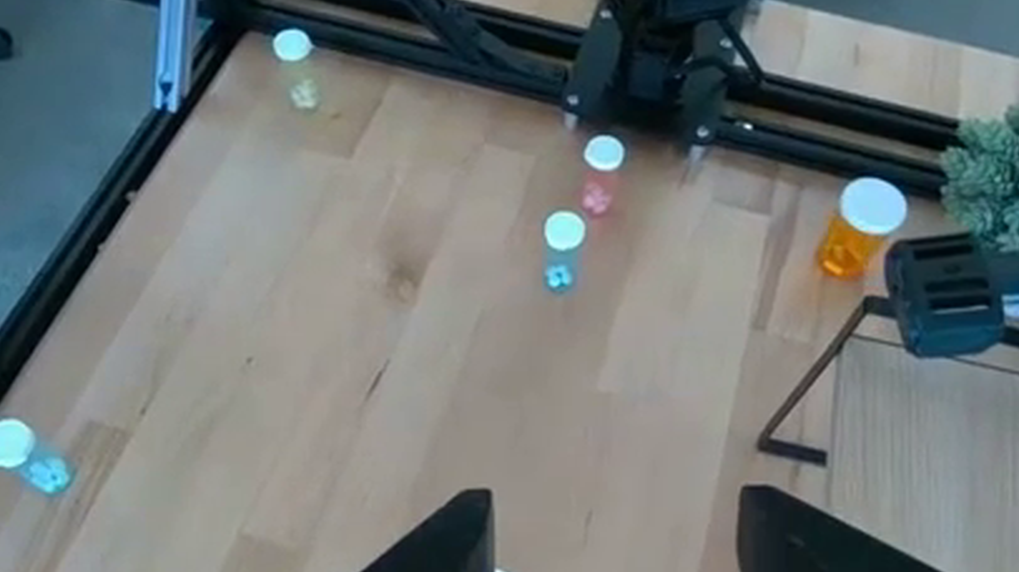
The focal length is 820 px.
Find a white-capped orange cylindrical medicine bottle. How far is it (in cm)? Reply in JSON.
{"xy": [874, 209], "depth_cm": 56.2}
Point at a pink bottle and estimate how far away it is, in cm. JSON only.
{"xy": [606, 149], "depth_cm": 57.9}
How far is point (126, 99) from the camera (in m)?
1.727
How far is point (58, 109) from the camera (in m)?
1.704
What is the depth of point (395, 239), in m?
0.612
